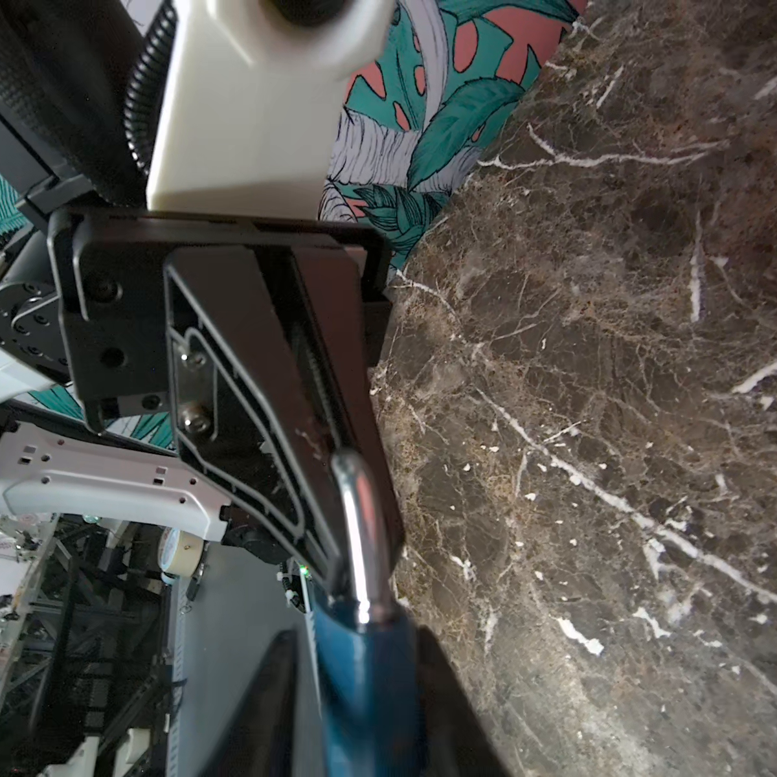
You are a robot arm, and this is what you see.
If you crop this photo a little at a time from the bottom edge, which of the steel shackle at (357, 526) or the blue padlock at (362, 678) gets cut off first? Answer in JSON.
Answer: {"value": "the blue padlock"}
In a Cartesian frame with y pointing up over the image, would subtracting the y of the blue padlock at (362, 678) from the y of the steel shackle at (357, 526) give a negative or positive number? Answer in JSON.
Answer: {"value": "positive"}
